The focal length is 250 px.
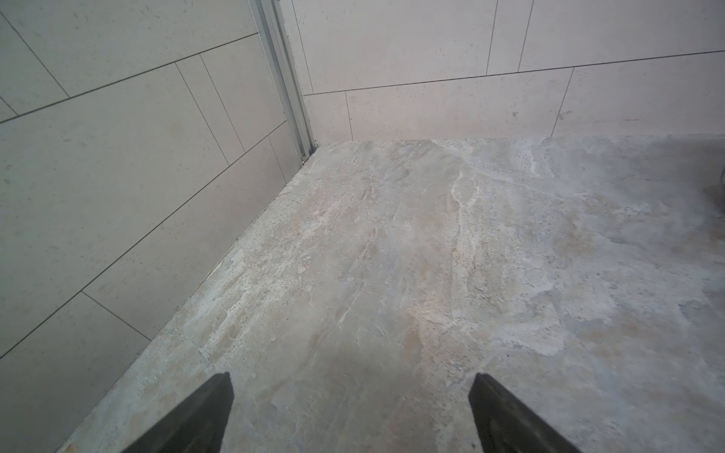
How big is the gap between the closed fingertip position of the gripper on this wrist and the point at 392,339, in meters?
0.10

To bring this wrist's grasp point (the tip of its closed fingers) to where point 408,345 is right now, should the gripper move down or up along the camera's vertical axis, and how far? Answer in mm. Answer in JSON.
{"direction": "down", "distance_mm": 20}

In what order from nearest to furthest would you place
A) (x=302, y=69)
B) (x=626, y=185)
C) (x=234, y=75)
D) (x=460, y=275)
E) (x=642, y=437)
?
(x=642, y=437) < (x=460, y=275) < (x=626, y=185) < (x=234, y=75) < (x=302, y=69)

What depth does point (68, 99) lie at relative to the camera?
207 millimetres

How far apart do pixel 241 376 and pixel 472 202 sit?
27.0 centimetres

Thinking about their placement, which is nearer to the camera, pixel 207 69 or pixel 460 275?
pixel 460 275

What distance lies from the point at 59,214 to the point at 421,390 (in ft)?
1.00

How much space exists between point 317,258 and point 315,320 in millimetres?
68

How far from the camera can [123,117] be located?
0.24m

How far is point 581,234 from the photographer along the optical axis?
0.735 feet

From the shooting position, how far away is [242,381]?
0.629 ft

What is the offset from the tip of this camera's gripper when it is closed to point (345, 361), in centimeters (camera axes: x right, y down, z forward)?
(-0.3, 3.2, 9.3)

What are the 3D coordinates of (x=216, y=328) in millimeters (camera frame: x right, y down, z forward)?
(-122, 74, 231)

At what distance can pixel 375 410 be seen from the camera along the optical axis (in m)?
0.16

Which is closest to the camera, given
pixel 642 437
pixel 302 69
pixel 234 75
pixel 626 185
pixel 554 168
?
pixel 642 437

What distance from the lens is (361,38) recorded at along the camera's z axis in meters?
0.38

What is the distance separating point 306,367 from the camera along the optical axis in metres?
0.19

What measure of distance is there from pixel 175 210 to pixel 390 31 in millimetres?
363

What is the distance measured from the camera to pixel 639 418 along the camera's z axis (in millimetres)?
136

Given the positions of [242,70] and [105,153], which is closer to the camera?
[105,153]

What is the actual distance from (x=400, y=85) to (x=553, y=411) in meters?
0.41

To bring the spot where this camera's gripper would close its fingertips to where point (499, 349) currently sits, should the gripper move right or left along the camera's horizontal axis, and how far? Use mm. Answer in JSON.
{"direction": "right", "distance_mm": 102}

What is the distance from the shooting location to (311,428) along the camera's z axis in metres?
0.16

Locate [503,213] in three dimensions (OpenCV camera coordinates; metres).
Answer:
(0.155, -0.026, 0.259)

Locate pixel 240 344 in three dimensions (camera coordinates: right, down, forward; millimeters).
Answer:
(-93, 81, 214)

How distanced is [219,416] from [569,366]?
0.20 meters

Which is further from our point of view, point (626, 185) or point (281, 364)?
point (626, 185)
